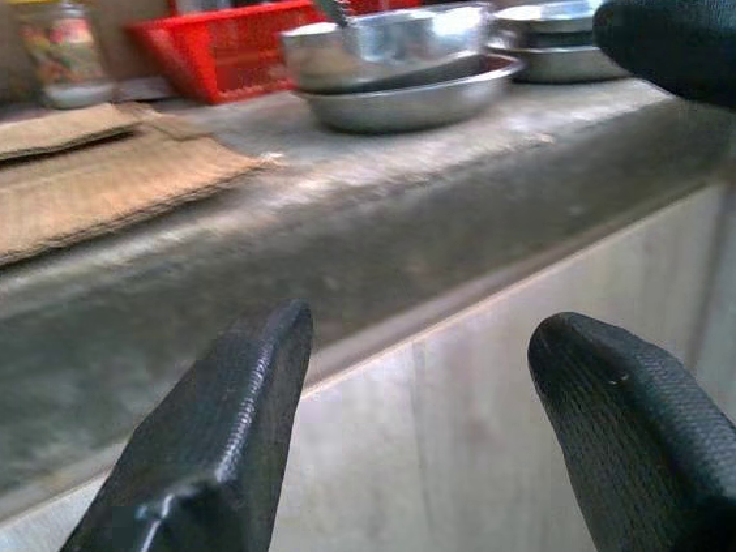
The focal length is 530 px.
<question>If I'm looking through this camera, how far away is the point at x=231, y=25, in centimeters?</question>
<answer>51.7 cm.</answer>
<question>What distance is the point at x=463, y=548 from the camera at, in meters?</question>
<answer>Depth: 0.443 m.</answer>
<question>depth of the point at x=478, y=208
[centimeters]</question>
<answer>Maybe 30.1 cm.</answer>
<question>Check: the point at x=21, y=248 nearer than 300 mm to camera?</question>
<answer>yes</answer>
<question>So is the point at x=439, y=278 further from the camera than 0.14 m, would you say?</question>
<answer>yes</answer>
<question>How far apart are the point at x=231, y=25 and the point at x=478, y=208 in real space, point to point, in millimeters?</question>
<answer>355 mm or so.</answer>
